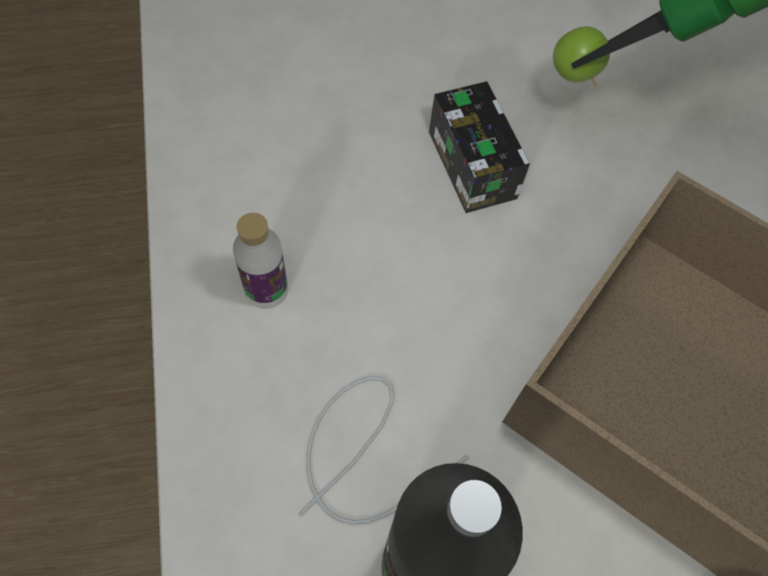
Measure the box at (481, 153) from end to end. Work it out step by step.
Real span: about 14.6 cm
Edges: (452, 89), (503, 201)
Span in the image = sqrt((503 - 452)^2 + (201 - 89)^2) = 123 px
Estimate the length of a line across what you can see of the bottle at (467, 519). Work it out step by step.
Real span: about 8.5 cm
Edges: (393, 519), (520, 519)
Span in the image = 520 - 393 = 127 px
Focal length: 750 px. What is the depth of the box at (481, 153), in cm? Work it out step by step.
Depth = focal length * real span / span in the image = 750 * 14.6 / 123 = 89.0 cm
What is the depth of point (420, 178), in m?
0.917
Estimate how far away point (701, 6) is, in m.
0.678
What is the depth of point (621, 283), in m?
0.859
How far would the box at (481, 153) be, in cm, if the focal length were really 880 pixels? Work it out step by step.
Depth = focal length * real span / span in the image = 880 * 14.6 / 123 = 104.5 cm
